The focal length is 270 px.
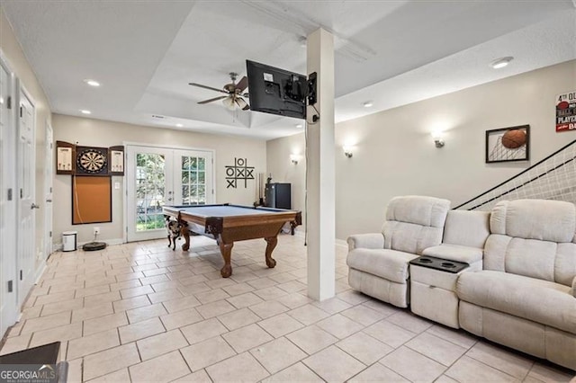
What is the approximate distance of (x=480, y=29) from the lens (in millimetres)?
2494

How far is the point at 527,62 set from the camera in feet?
9.96

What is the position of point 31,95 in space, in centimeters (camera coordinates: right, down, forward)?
(-300, -112, 320)

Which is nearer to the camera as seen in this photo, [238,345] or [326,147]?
[238,345]

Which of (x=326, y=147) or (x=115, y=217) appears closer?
(x=326, y=147)

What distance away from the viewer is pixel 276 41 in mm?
2918

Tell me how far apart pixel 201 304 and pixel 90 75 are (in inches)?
123

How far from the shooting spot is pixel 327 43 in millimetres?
2742

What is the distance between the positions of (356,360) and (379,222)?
330cm

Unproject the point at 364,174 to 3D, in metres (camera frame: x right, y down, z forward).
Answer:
(1.47, -0.32, 5.20)

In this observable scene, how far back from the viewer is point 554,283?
6.96ft

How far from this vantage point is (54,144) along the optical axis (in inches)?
201

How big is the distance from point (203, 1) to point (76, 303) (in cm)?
313

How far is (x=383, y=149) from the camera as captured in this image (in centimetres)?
490

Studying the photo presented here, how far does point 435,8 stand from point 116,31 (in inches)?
112

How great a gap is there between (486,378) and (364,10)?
291 cm

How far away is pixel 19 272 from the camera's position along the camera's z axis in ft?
8.30

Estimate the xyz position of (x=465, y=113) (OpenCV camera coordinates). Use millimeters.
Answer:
(2495, -1093, 3828)

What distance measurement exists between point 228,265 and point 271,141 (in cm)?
485

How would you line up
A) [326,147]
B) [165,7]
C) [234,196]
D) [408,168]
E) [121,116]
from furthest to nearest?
[234,196] → [121,116] → [408,168] → [326,147] → [165,7]

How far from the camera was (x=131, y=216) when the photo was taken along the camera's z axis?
19.5 ft

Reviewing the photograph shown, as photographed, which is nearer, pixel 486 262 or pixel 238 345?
pixel 238 345

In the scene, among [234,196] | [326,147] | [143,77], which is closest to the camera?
[326,147]
